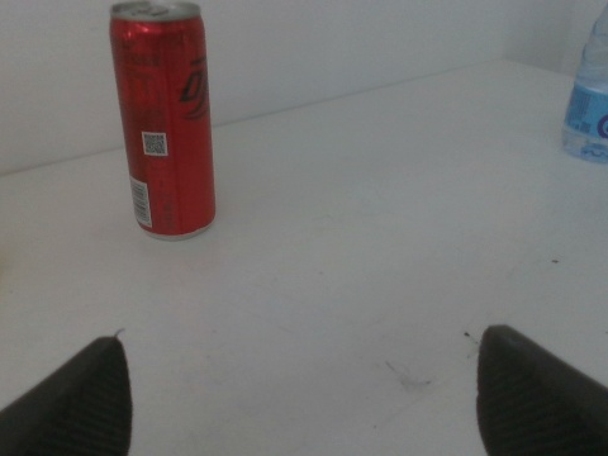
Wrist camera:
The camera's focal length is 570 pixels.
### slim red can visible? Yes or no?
Yes.

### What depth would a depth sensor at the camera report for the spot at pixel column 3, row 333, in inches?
12.5

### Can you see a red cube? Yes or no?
No.

